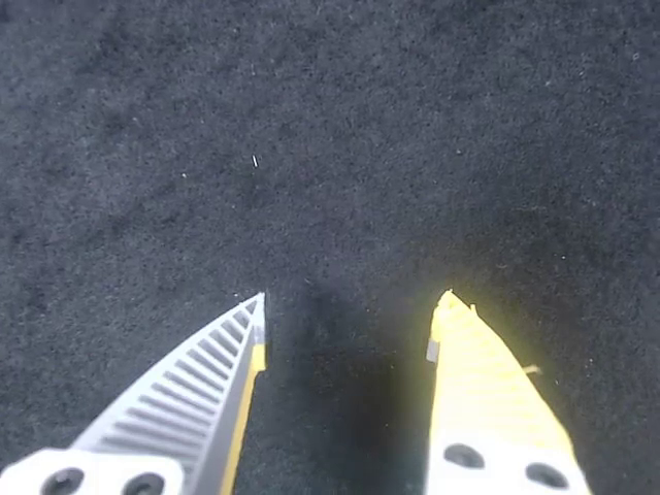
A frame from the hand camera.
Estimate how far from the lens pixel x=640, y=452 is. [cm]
Estimated at 16.5cm.
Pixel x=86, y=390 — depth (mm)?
Close to 144mm.
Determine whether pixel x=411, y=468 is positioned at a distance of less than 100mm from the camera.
no
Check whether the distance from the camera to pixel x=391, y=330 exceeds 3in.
yes
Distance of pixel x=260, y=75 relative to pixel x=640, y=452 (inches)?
Estimated: 7.2in.
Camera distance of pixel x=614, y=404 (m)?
It's about 0.163m away.
